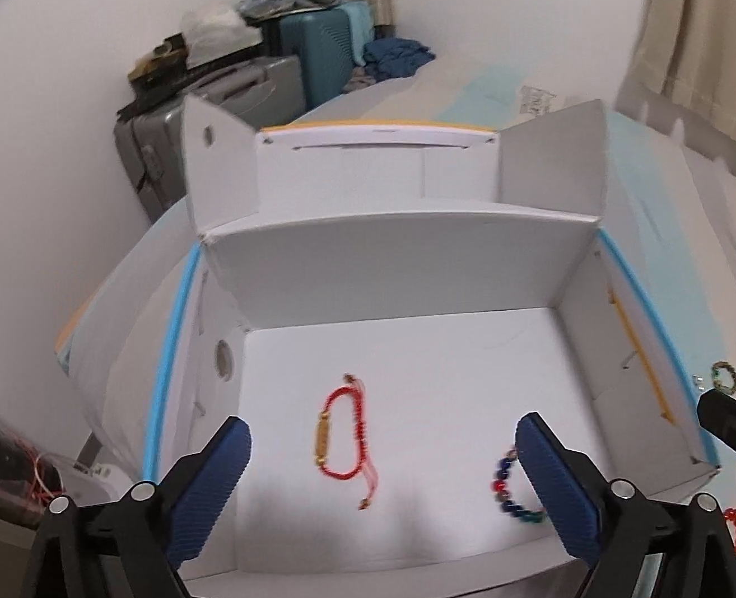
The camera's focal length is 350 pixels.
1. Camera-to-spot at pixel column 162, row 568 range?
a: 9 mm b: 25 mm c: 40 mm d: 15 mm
c
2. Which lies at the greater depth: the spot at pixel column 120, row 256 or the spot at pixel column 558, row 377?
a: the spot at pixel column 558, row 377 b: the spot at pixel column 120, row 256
b
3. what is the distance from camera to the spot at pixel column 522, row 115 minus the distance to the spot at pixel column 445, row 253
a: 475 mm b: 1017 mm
a
